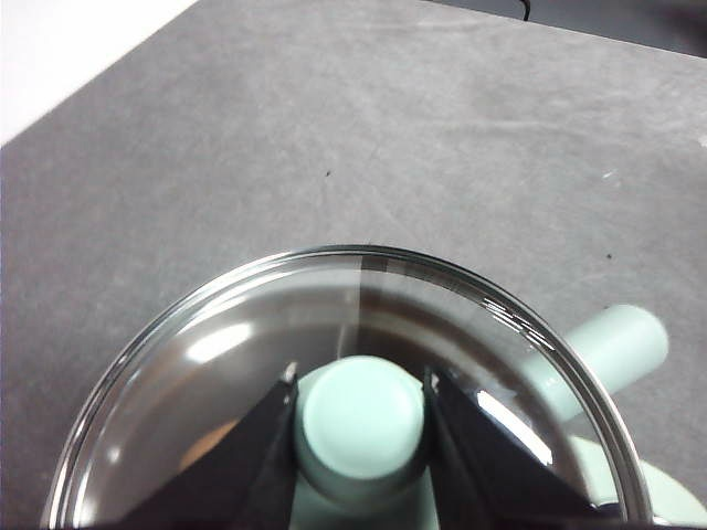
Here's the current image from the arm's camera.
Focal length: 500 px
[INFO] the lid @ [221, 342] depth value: 173 millimetres.
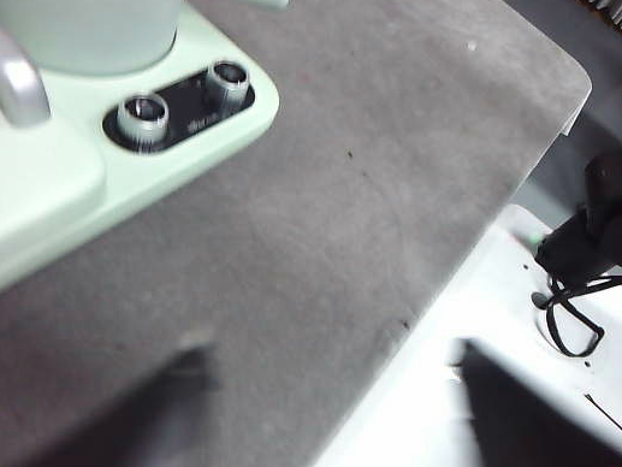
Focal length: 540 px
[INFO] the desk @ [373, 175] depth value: 543 millimetres.
